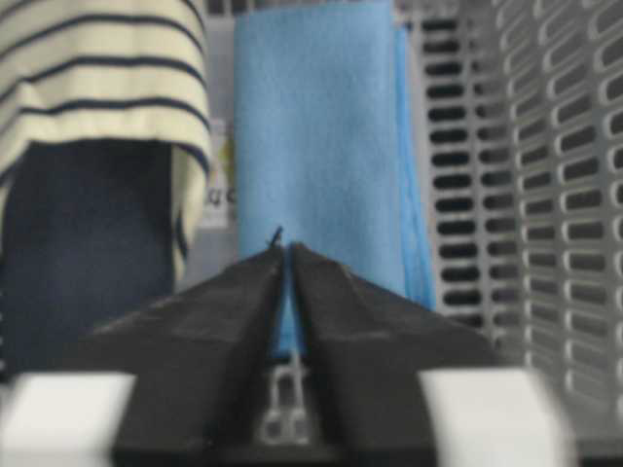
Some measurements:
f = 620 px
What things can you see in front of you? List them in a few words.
striped fabric, blue cloth, dark fabric, slotted grey basket, gripper

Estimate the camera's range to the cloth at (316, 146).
251 millimeters.

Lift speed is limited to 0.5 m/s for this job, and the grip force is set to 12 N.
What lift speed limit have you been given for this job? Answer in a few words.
0.5 m/s

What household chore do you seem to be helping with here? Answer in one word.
Laundry

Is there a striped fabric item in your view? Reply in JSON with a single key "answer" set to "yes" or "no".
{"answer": "yes"}

